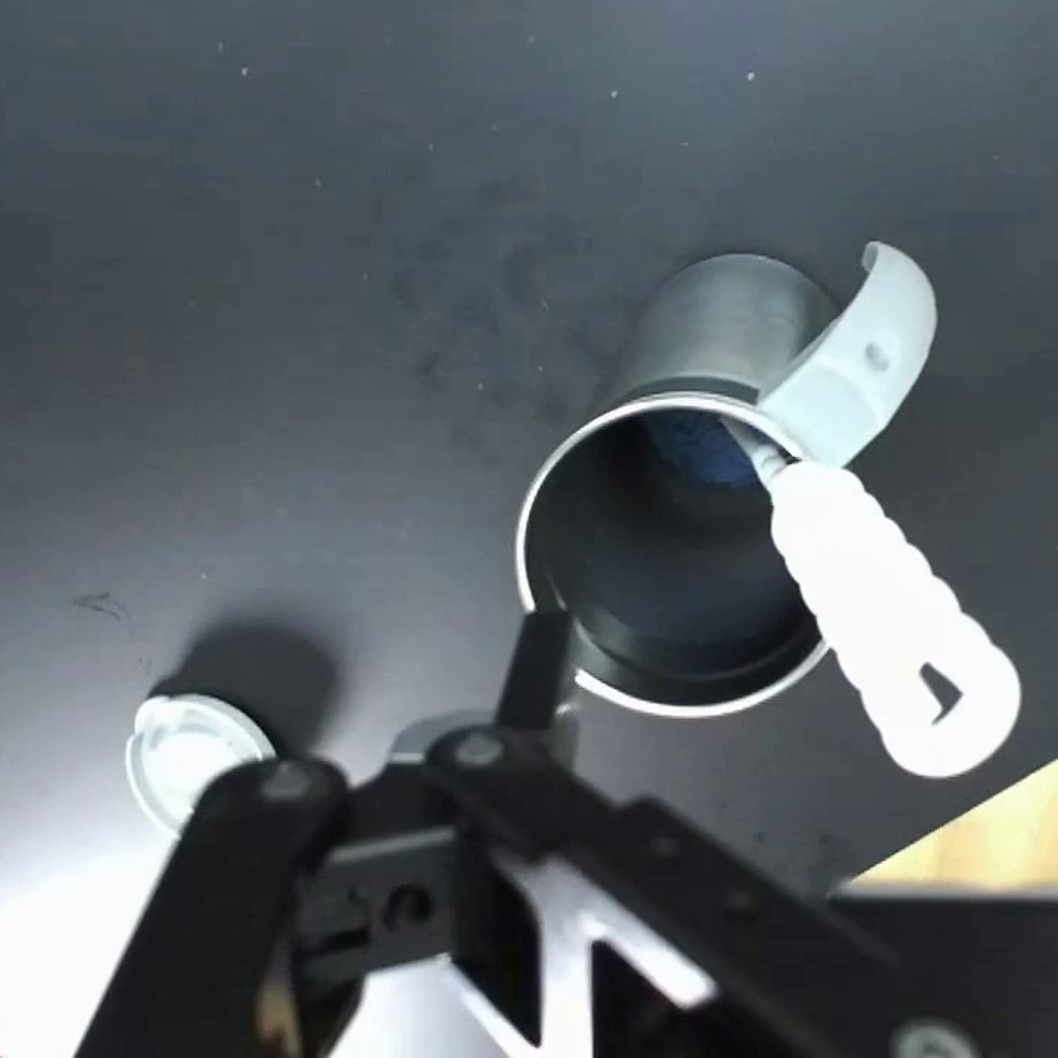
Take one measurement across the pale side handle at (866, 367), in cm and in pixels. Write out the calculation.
True size ≈ 2.7 cm
Endpoints: (820, 334), (907, 396)
Size in the image = √((907 - 820)² + (396 - 334)²) = 107 px
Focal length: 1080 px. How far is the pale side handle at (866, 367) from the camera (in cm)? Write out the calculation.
Distance from the camera = focal length · true size / size in the image = 1080 · 2.7 / 107 = 27.3 cm
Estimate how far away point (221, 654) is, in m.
0.566
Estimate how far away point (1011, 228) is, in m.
0.445
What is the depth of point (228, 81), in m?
0.460
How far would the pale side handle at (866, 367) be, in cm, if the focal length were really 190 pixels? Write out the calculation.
Distance from the camera = focal length · true size / size in the image = 190 · 2.7 / 107 = 4.8 cm
